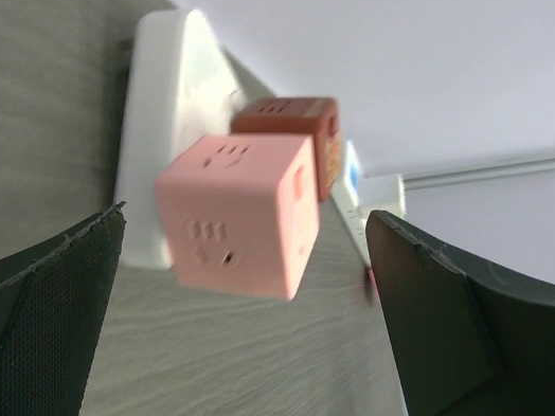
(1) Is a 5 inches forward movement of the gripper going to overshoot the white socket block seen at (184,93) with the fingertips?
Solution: yes
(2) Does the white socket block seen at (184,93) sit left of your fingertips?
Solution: yes
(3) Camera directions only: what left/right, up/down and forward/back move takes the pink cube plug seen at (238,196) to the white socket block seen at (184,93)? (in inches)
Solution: 1.1 to the left, 1.9 up and 1.5 forward
